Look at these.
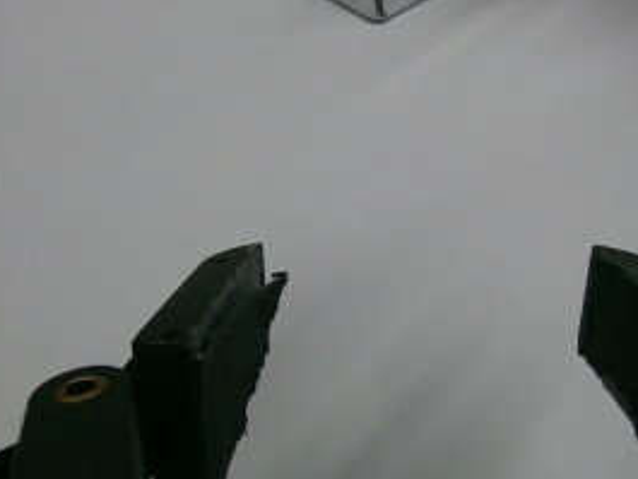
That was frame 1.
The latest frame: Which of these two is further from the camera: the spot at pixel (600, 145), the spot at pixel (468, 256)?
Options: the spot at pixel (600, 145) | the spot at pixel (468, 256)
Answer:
the spot at pixel (600, 145)
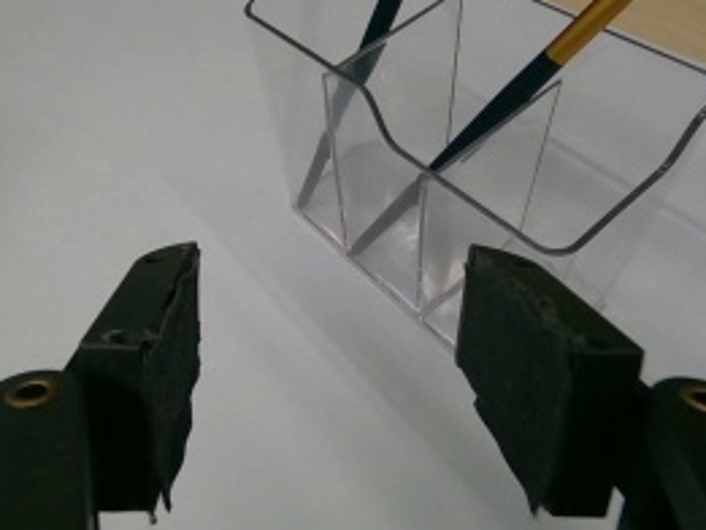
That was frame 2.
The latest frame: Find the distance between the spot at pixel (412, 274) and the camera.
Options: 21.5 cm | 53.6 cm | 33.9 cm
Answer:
21.5 cm
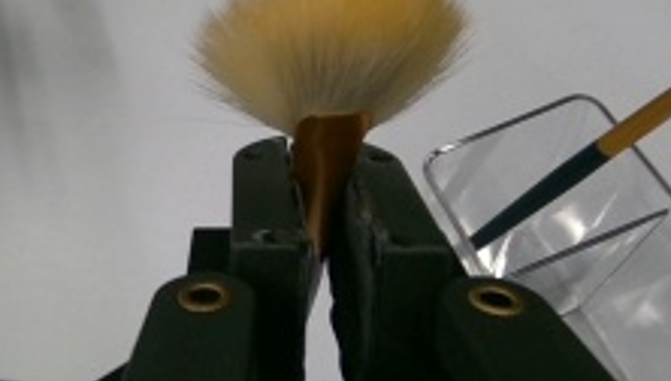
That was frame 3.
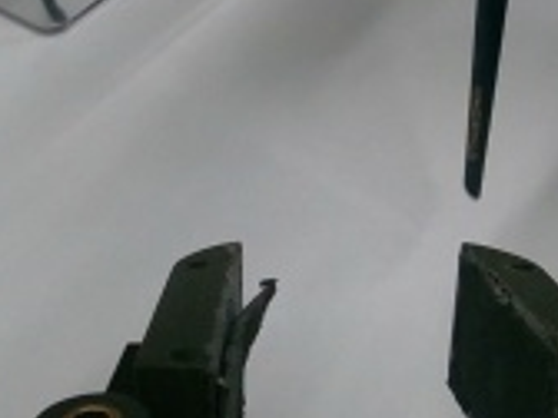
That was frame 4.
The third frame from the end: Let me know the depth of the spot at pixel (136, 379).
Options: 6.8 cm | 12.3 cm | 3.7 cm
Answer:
6.8 cm
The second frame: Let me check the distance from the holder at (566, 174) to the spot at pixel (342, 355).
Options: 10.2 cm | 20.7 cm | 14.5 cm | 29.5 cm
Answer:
10.2 cm
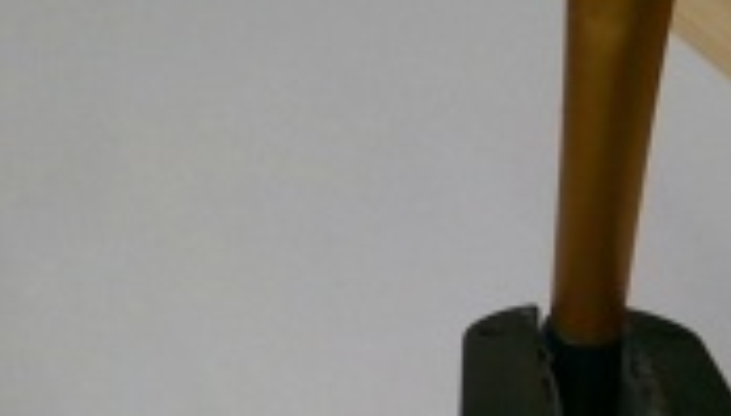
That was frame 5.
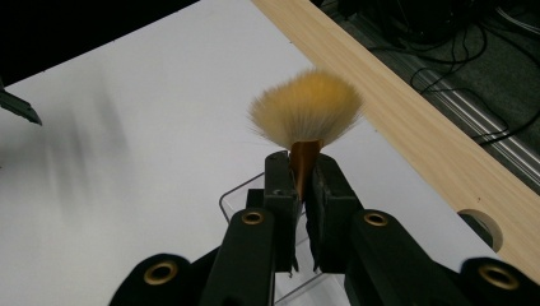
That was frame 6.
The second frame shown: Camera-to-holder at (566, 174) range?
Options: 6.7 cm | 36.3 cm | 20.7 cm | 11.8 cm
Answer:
20.7 cm
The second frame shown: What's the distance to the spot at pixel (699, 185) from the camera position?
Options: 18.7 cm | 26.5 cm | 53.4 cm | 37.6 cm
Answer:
26.5 cm
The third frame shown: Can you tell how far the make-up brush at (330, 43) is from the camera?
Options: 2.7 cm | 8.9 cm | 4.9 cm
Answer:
8.9 cm
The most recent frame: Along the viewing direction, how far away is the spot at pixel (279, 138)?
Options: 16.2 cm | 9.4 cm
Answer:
9.4 cm
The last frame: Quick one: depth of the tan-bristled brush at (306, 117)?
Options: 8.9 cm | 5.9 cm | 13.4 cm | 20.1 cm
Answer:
8.9 cm
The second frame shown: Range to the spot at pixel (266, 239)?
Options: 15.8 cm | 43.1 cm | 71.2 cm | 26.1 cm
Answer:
26.1 cm
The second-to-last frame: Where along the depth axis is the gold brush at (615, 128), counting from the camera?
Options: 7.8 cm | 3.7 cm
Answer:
7.8 cm
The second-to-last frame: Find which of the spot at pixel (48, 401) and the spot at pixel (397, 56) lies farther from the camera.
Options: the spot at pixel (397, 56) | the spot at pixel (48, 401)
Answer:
the spot at pixel (397, 56)
